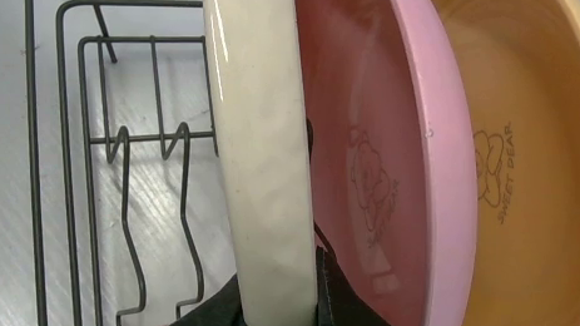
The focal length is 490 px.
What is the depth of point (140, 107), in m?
0.306
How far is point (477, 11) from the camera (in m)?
0.208
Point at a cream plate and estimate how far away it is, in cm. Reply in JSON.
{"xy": [264, 129], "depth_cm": 8.7}
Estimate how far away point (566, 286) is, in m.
0.168
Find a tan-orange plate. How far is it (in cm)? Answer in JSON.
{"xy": [533, 129], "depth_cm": 19.7}
